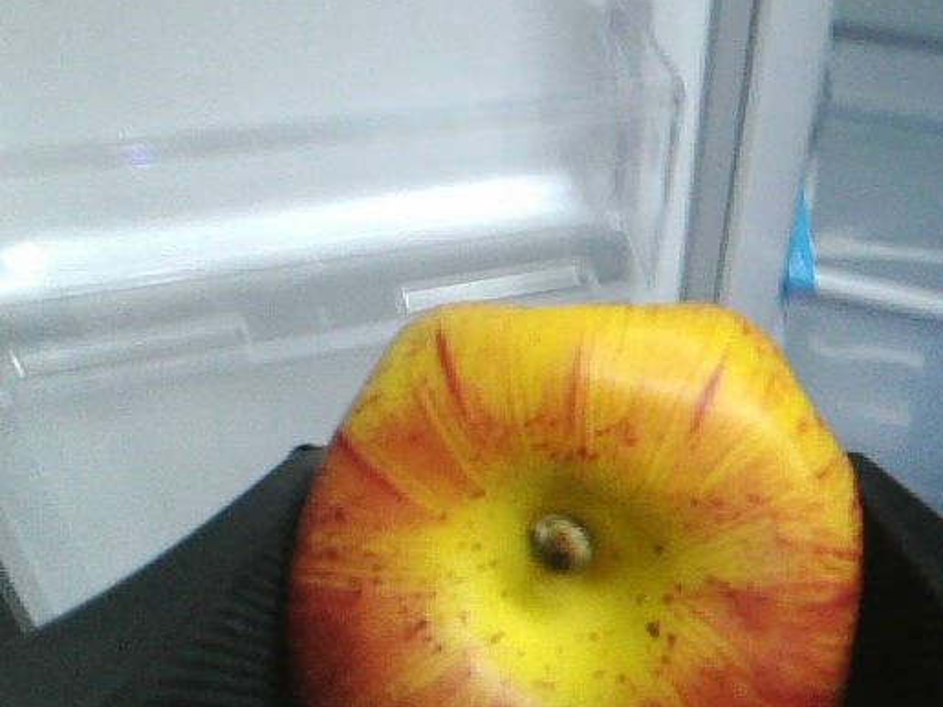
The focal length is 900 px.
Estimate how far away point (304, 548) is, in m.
0.091
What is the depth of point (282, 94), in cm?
37.7
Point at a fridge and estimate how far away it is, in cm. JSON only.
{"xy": [233, 189], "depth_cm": 37.4}
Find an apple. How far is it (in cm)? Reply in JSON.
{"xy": [579, 537], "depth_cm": 9.4}
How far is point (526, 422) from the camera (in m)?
0.093
